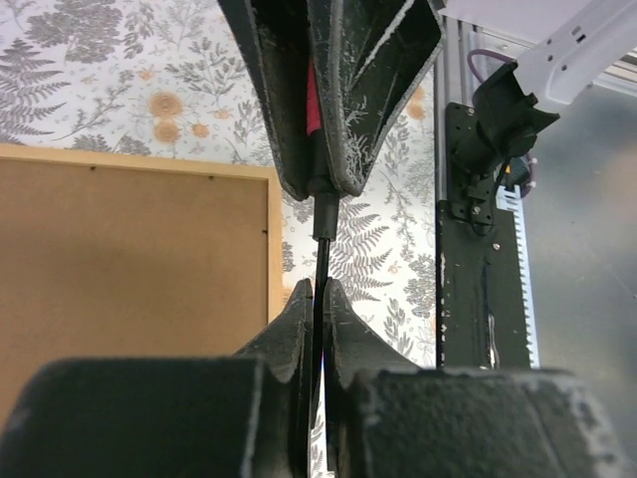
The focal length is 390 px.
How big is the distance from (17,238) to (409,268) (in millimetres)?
414

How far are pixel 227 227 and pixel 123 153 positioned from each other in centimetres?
14.9

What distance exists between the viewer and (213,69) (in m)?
0.52

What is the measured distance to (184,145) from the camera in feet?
1.52

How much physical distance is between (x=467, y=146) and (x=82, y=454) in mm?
548

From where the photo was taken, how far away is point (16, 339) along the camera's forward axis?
342 millimetres

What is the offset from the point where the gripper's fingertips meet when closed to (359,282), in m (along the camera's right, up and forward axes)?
(0.043, -0.029, 0.302)

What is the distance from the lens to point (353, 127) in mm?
136

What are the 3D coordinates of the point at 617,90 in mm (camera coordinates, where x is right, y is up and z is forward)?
(550, 281, 724)

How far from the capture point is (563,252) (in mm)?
539

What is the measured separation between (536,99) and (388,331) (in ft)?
0.96

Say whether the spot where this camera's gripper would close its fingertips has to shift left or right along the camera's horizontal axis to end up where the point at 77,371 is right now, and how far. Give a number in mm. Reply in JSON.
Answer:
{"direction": "left", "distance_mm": 19}

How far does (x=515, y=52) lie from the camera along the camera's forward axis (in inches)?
27.18

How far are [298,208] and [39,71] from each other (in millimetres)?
346

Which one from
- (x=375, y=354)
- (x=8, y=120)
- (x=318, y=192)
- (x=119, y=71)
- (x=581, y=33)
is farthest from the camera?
(x=119, y=71)

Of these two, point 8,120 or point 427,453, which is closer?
point 427,453

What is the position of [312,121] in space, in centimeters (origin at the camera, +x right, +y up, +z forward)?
(-0.5, 4.4, 14.5)

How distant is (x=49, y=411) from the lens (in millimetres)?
31

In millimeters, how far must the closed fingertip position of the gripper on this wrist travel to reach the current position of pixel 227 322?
267

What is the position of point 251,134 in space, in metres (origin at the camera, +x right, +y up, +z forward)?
(-0.093, 0.133, 0.493)

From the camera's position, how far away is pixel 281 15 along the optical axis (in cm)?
14.6

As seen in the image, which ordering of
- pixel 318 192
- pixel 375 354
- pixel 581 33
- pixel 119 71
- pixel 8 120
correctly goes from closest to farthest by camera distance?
1. pixel 375 354
2. pixel 318 192
3. pixel 581 33
4. pixel 8 120
5. pixel 119 71

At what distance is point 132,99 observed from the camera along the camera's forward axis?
1.548ft

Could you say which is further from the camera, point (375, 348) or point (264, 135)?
point (264, 135)

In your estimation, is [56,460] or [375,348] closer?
[56,460]

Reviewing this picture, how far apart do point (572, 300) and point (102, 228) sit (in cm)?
57.5

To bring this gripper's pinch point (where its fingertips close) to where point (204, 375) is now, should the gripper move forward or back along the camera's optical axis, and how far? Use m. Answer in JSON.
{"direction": "back", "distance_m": 0.116}
